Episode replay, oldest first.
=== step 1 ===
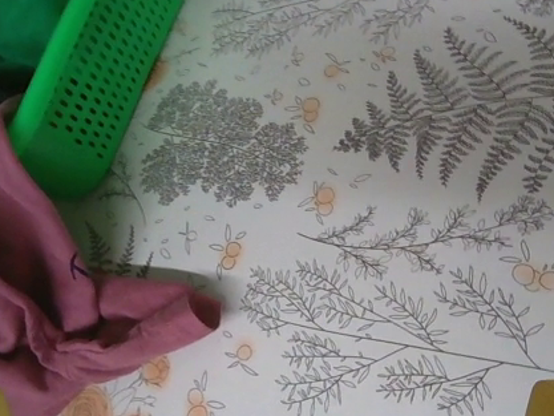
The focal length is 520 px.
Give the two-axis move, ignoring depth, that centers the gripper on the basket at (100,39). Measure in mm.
left: 99; up: 33
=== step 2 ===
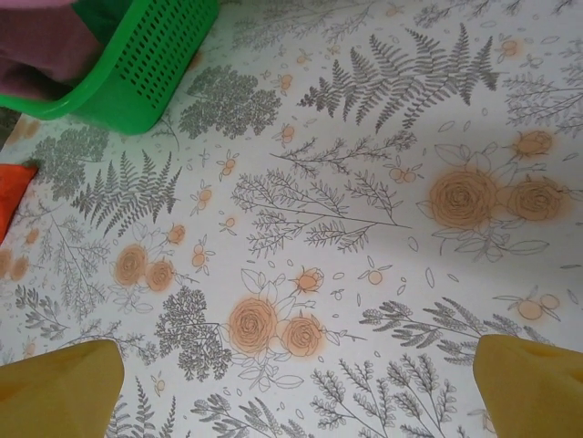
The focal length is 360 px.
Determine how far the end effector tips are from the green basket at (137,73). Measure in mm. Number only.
337
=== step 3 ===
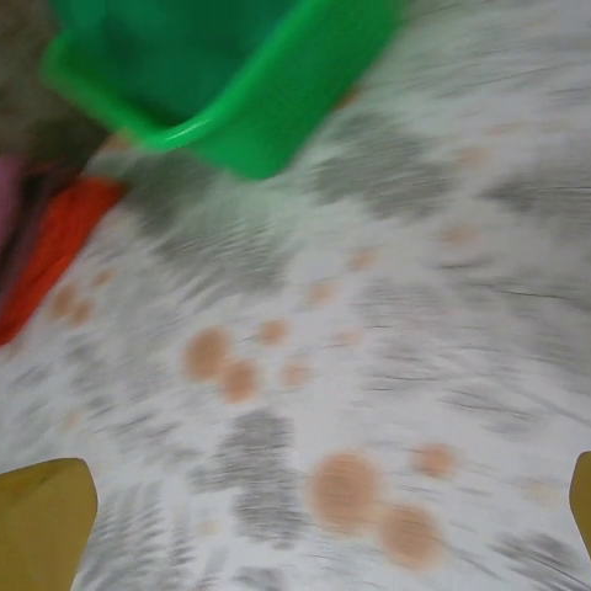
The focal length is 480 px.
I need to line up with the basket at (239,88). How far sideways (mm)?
left: 54
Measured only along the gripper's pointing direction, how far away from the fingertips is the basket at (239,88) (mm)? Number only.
258
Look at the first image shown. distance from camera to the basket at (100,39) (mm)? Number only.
318
